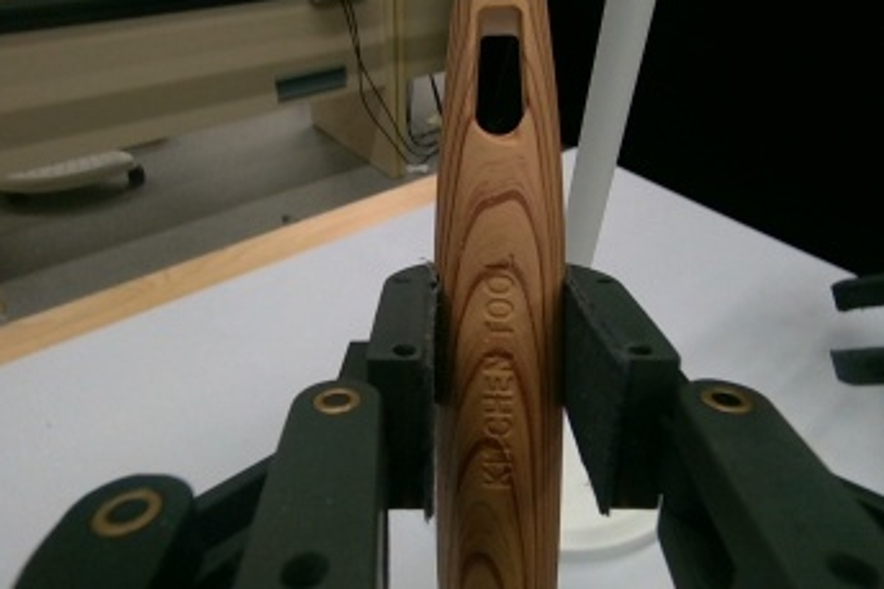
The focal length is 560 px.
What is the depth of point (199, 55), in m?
1.322
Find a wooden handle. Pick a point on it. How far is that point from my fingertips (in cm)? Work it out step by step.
Where the fingertips would meet: at (487, 317), depth ≈ 11.4 cm
Wooden handle: at (497, 212), depth ≈ 9.3 cm
Ahead = object depth - fingertip depth = 9.3 - 11.4 = -2.1 cm
Right of the fingertips ≈ 0.0 cm
Down from the fingertips ≈ -1.9 cm
Straight-line distance = √(ahead² + right² + down²) = √((-2.1)² + 0.0² + (-1.9)²) = 2.8 cm
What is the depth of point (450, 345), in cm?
9.6
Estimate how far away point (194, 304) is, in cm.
45.5
